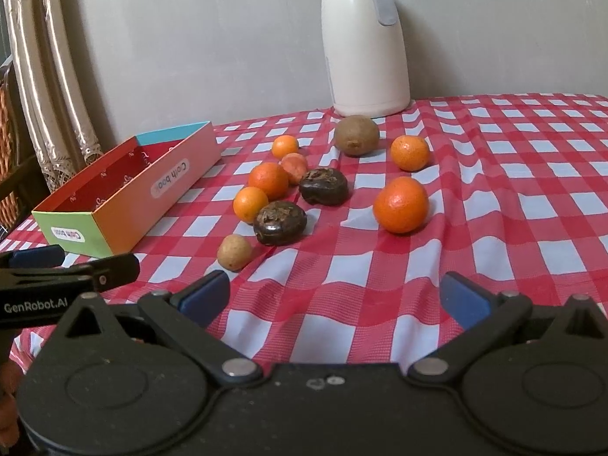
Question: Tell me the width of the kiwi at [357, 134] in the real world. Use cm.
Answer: 5.0 cm

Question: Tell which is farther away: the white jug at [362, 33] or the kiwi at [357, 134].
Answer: The white jug

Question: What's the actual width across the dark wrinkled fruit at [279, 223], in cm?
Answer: 4.1 cm

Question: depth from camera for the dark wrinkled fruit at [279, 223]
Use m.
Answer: 0.239 m

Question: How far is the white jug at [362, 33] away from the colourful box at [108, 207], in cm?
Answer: 37.8 cm

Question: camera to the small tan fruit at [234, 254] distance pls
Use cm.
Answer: 21.5 cm

